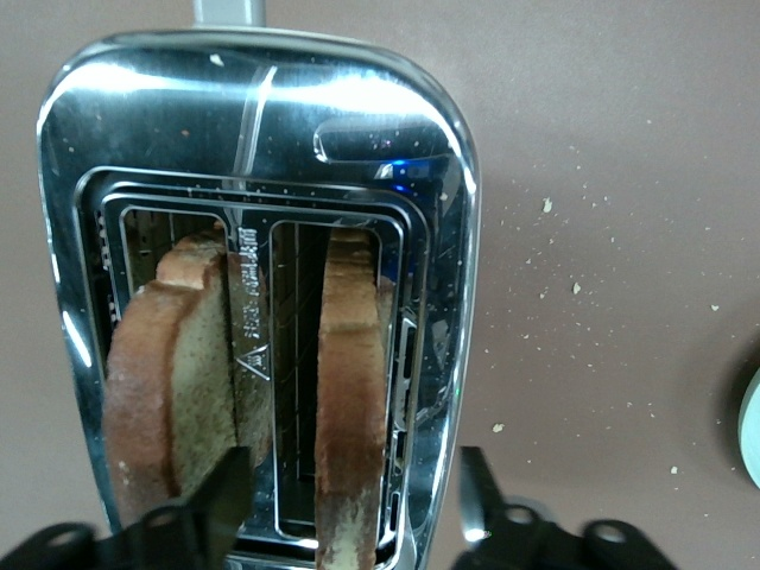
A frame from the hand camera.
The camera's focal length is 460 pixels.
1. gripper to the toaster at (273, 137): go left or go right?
left
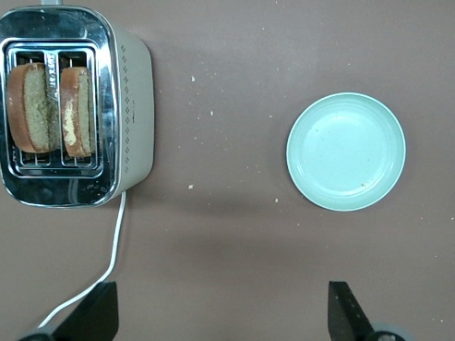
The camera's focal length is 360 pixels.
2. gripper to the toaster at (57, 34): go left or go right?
left
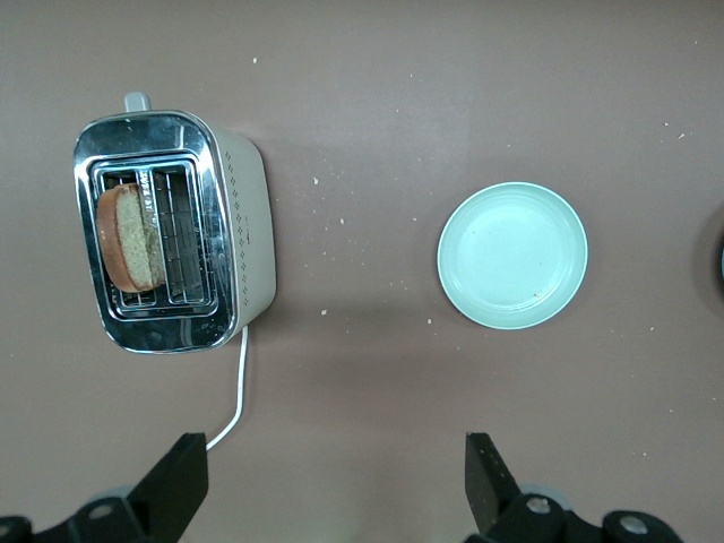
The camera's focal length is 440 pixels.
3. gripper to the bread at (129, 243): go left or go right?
left
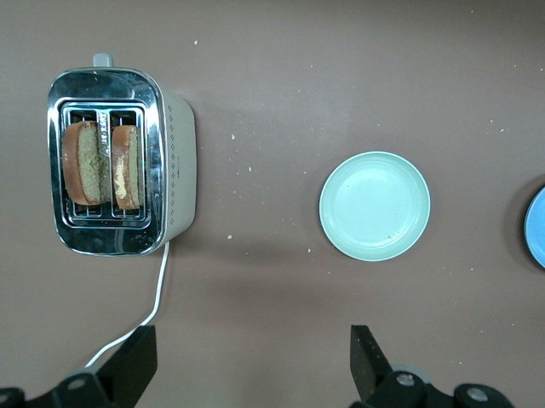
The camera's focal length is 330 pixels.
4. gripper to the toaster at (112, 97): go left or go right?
left
